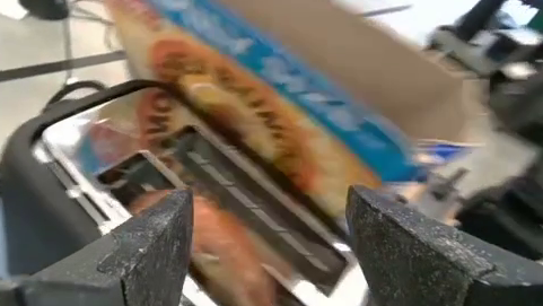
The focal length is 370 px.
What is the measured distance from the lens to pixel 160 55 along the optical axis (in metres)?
0.22

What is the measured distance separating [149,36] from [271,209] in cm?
12.8

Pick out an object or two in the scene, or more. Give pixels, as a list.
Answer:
- brown ring-shaped bagel (219, 236)

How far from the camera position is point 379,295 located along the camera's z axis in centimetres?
9.1

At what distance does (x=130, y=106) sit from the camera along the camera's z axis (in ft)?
0.75

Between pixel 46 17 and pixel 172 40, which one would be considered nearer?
pixel 172 40

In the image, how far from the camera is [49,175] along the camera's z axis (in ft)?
0.59

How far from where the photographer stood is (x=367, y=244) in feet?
0.31

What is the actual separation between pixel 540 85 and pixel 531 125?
0.04 meters

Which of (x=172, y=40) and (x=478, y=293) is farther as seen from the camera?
(x=172, y=40)

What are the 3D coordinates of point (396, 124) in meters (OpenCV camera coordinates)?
(0.053, -0.012, 0.161)

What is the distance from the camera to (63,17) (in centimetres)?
174.8

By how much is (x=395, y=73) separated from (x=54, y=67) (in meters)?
1.73

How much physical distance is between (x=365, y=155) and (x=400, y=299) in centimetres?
9.6

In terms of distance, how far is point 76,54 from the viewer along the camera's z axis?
1615 millimetres

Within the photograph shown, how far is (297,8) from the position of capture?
6.38 inches

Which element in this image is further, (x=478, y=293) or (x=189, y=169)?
(x=189, y=169)

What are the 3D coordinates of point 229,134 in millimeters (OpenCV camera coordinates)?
(-29, -13, 250)
